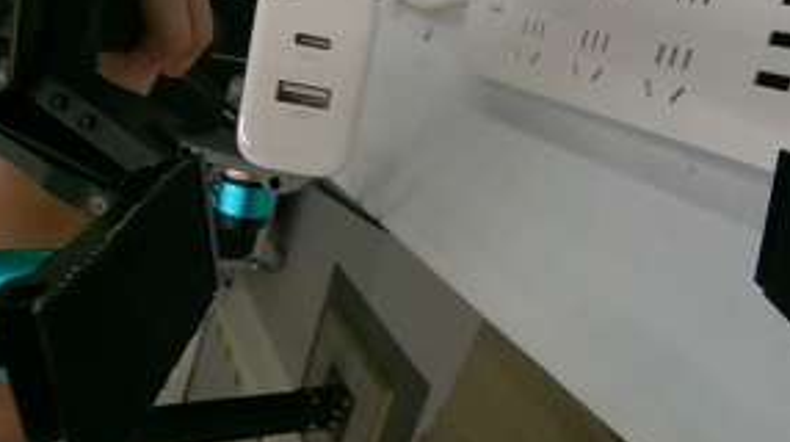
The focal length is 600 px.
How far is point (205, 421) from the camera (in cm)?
172.0
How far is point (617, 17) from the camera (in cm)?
25.9
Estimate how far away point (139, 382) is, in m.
0.076
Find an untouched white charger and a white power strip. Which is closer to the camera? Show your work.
Untouched white charger: at (313, 23), depth ≈ 13.5 cm
White power strip: at (733, 31), depth ≈ 21.5 cm
Compare the depths: 13.5 < 21.5
Closer: untouched white charger
